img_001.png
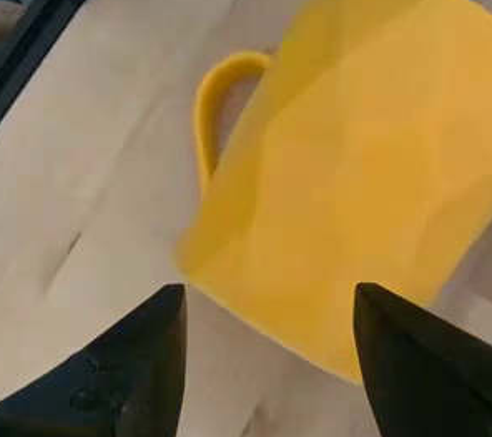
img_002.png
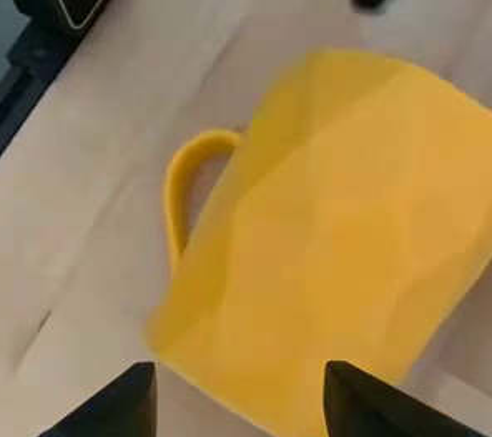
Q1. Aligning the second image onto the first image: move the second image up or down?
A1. up

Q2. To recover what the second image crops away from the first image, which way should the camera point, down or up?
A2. down

